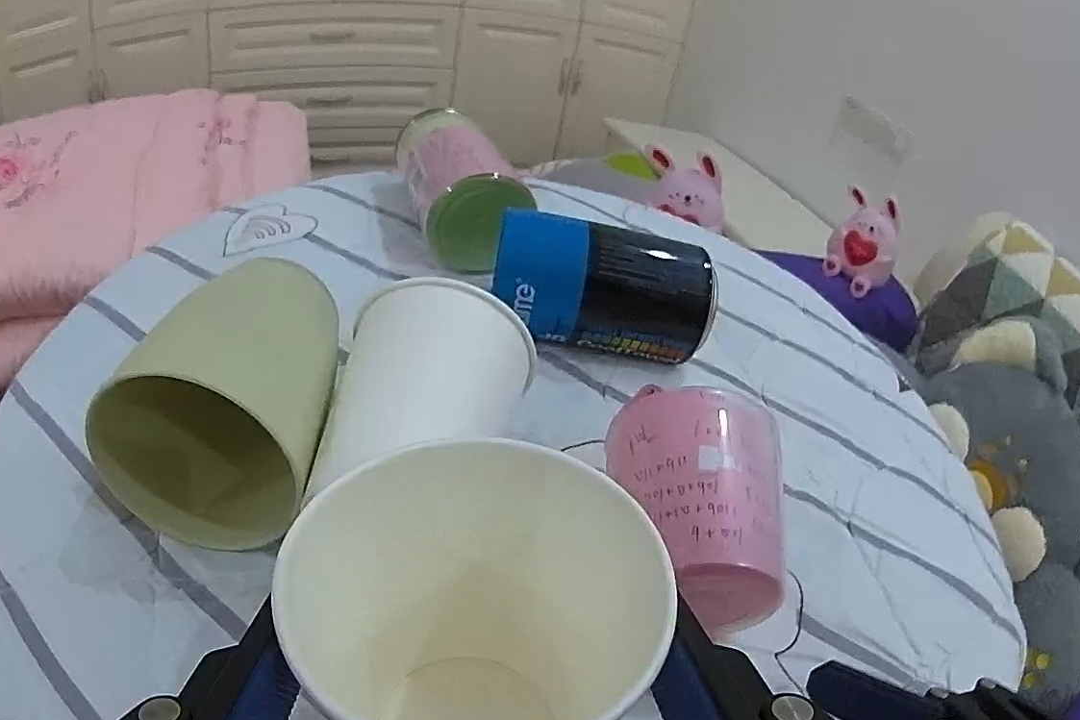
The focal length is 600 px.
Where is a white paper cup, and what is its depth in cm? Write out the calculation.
Location: (443, 360)
Edges: (341, 376), (509, 425)
Size in pixels = sqrt((509 - 341)**2 + (425 - 376)**2) = 175 px
Physical size ~ 5.8 cm
Depth = focal length * physical size / size in pixels = 600 * 5.8 / 175 = 19.9 cm
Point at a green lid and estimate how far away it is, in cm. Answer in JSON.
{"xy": [464, 216], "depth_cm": 30.6}
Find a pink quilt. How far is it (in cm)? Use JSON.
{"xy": [187, 156], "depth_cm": 87.8}
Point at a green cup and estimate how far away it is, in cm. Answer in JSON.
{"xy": [203, 429], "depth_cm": 22.1}
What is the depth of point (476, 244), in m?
0.318
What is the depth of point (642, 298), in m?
0.263
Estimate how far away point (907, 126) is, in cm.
89.6
